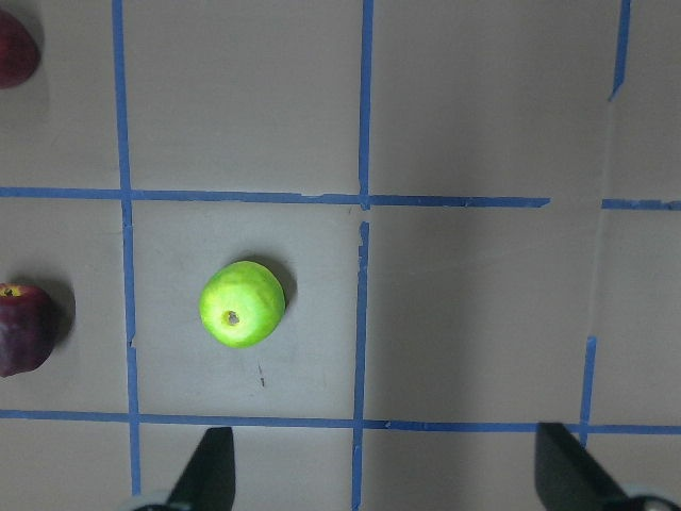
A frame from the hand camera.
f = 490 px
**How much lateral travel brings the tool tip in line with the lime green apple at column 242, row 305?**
10.6 centimeters to the left

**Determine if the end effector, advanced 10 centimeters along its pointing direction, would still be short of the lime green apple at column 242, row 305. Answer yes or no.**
yes

